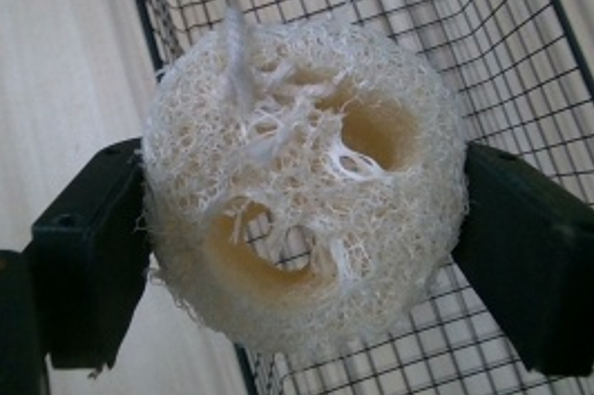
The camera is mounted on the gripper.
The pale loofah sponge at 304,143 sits 2.9 inches from the camera.
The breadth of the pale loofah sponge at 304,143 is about 2.1 inches.
